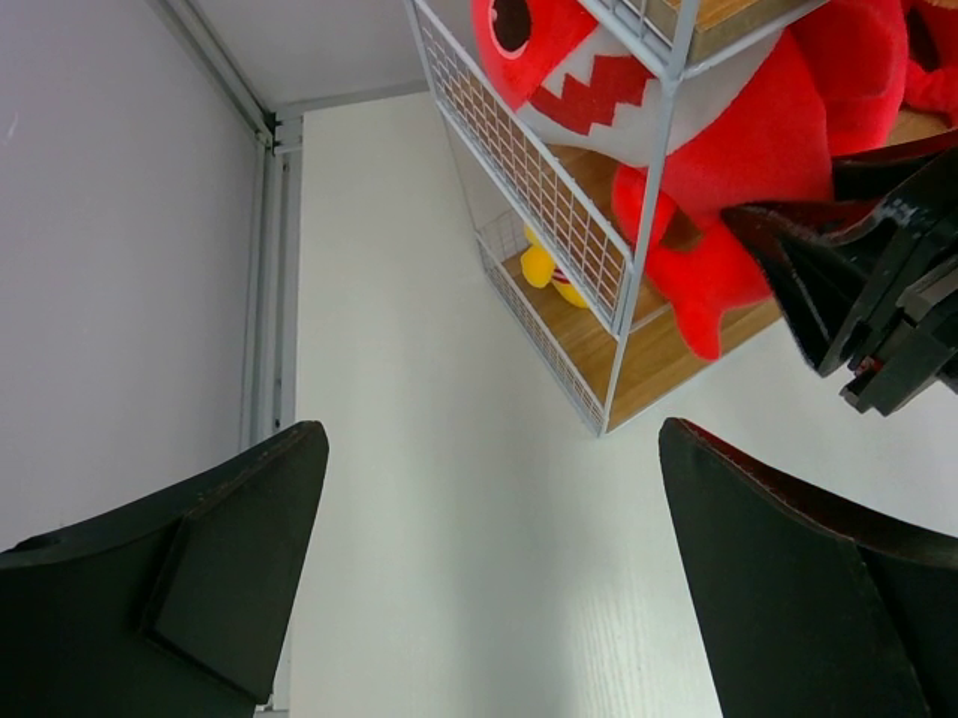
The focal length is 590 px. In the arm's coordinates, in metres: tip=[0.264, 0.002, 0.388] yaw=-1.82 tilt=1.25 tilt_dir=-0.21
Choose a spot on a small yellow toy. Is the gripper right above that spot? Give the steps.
Small yellow toy: pixel (541, 269)
Going straight down, the gripper lands at: (550, 545)
Offset right in the image: about 0.003 m
Offset up in the image: about 0.209 m
Image right, in the arm's axes = (cos(yaw), sin(yaw)) = (cos(-1.82), sin(-1.82)) = (-0.247, -0.969)
Image up, in the arm's axes = (-sin(yaw), cos(yaw)) = (0.969, -0.247)
Move = offset right * image right + offset up * image up = 0.003 * (-0.247, -0.969) + 0.209 * (0.969, -0.247) = (0.202, -0.055) m
Goal = tip + move = (0.264, 0.002) + (0.202, -0.055) = (0.466, -0.053) m
Length of the move = sqrt(0.202^2 + (-0.055)^2) = 0.209 m
Lined up (within 0.02 m)? 0.209 >= 0.02, so no
